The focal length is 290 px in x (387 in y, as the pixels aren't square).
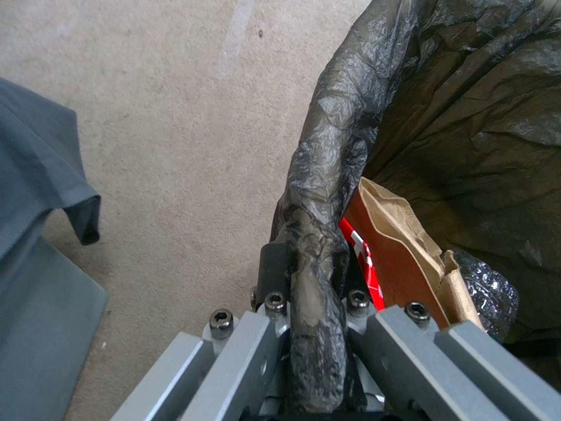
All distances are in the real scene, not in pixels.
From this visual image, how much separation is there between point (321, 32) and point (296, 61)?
106 millimetres

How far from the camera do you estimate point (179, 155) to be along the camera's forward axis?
571 mm

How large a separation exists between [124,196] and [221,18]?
429 mm

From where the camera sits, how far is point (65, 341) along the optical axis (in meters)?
0.385

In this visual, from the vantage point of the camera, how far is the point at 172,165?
56.2 centimetres

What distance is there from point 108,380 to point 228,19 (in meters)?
0.660

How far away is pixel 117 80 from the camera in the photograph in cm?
57.1

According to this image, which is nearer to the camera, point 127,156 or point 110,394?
point 110,394

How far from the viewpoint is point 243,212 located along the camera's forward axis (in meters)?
0.534

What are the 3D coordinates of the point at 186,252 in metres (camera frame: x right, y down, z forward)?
(-0.166, 0.054, 0.502)

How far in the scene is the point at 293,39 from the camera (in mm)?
709

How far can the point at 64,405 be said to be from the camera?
386mm

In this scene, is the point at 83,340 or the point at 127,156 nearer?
the point at 83,340

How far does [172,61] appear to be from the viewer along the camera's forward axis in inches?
24.29

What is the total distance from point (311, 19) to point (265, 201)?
0.428 metres

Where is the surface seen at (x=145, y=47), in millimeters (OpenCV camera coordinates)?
(-285, -261, 597)

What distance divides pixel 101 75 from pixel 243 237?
1.241ft

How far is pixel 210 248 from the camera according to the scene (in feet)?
1.666

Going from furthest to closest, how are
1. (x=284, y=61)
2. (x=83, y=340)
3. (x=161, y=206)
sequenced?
(x=284, y=61) → (x=161, y=206) → (x=83, y=340)

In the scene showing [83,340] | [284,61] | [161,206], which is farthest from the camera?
[284,61]

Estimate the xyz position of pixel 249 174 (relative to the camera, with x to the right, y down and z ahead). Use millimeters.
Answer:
(-60, -56, 563)

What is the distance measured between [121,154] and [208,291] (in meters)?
0.271
